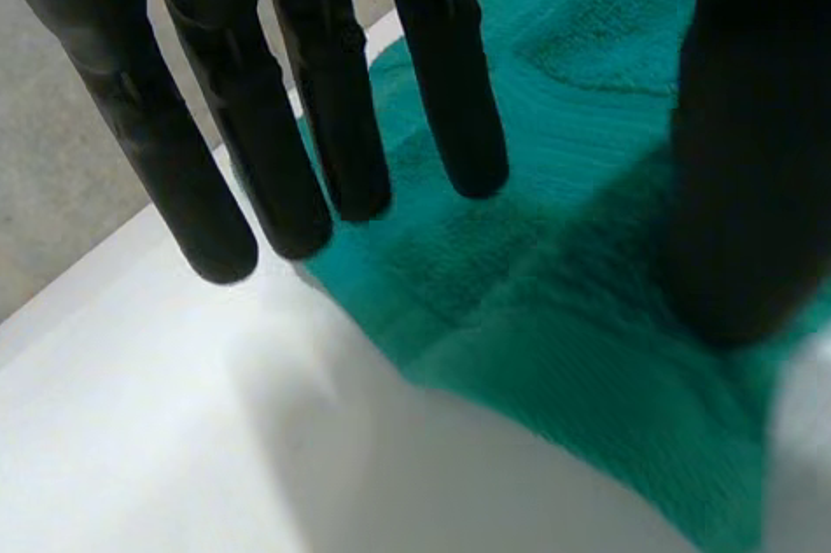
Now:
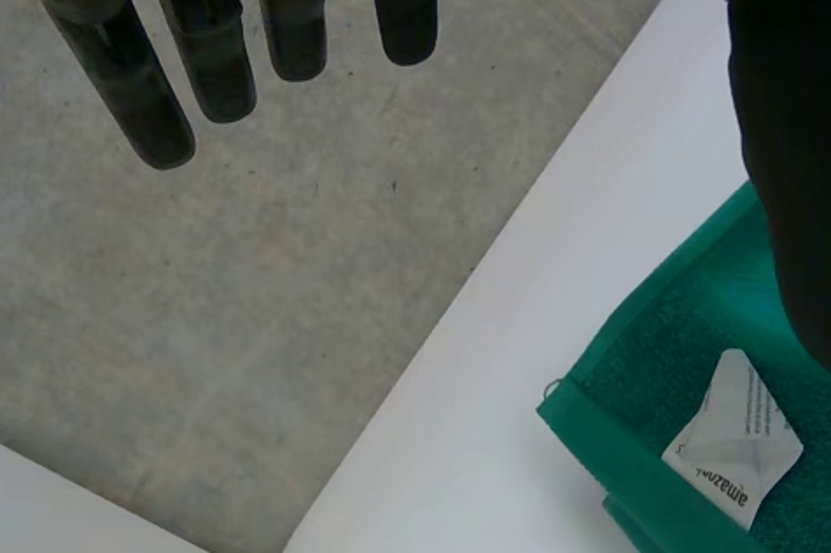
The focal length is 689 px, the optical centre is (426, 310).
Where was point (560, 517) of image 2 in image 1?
[295, 275]
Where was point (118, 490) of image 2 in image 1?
out of view
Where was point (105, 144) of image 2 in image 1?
out of view
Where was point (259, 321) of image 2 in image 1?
[13, 72]
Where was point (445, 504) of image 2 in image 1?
[178, 282]
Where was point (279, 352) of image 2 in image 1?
[28, 117]
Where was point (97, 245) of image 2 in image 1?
out of view
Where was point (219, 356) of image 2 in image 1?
out of view
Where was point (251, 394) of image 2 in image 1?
out of view
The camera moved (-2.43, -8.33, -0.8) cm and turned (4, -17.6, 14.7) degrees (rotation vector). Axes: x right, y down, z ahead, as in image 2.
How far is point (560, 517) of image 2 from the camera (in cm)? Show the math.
Match in image 1: (295, 275)
Lens distortion: small
Without the rotation = (295, 275) rotated by (-4, 17.6, -14.7) degrees = (508, 330)
Disparity in y = 330 - 517 = -187 px
Pixels from centre = 330 - 310 = 20 px
Depth = (focal length * move down - pixels from centre * move ahead) / disparity = (689 * (-8.33) - 20 * (-0.8)) / (-187) = (-5739.37 - (-16)) / (-187) = -5723.37 / (-187) = 30.6 cm
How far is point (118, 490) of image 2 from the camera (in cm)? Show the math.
Match in image 1: out of view, so can't triangulate
Depth by eye: about 59.5 cm
